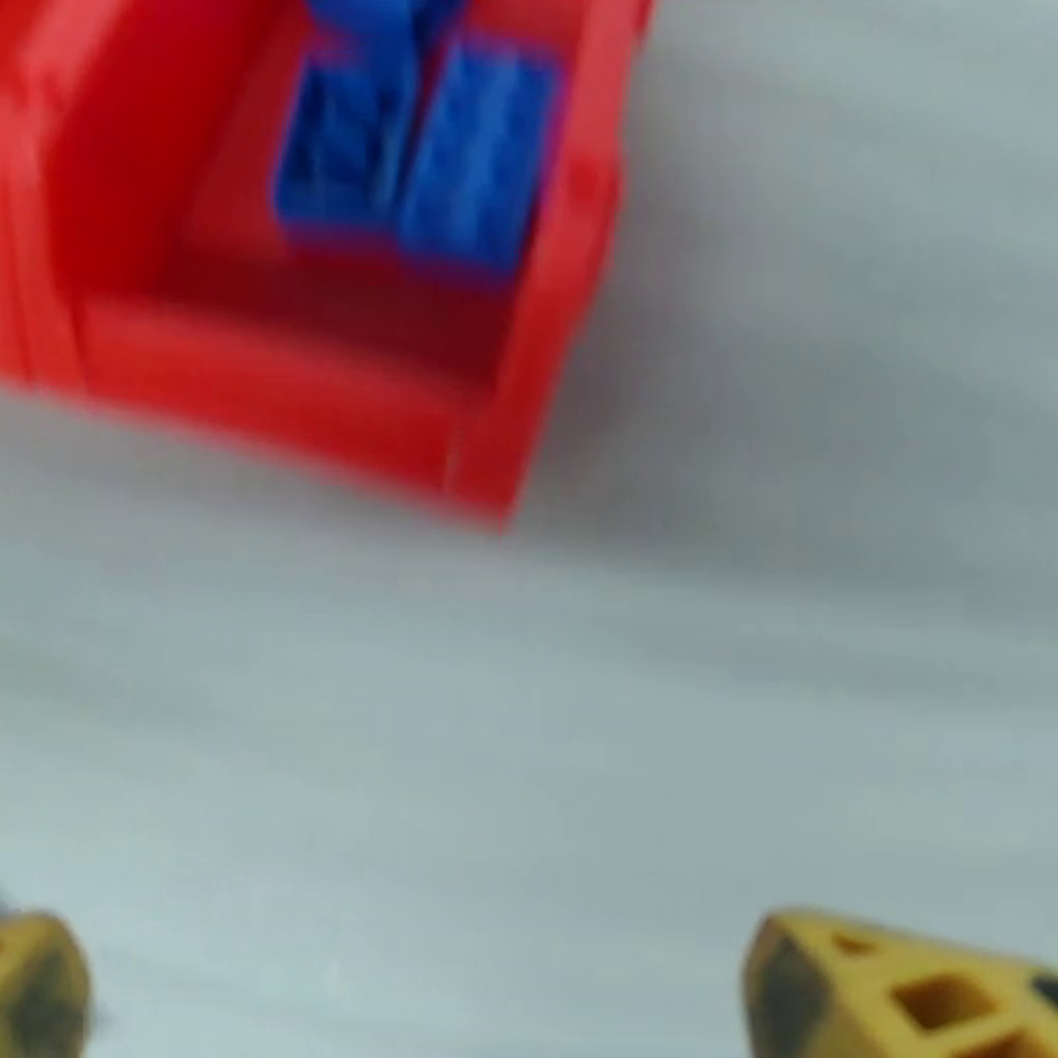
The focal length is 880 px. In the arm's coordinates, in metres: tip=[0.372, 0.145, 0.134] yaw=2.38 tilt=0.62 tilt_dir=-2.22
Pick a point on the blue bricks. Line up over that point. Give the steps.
Blue bricks: at (482, 158)
Where the gripper would land: (474, 805)
Error right in the picture ~ 0.005 m
Error up in the picture ~ 0.160 m
Picture right, in the arm's axes = (cos(yaw), sin(yaw)) = (cos(2.38), sin(2.38)) = (-0.724, 0.690)
Picture up, in the arm's axes = (-sin(yaw), cos(yaw)) = (-0.690, -0.724)
Move = error right * picture right + error up * picture up = 0.005 * (-0.724, 0.690) + 0.160 * (-0.690, -0.724) = (-0.114, -0.112) m
New position = tip + move = (0.372, 0.145) + (-0.114, -0.112) = (0.258, 0.033) m
Length of the move = sqrt((-0.114)**2 + (-0.112)**2) = 0.160 m
Lined up already (within 0.02 m)? 0.160 >= 0.02, so no
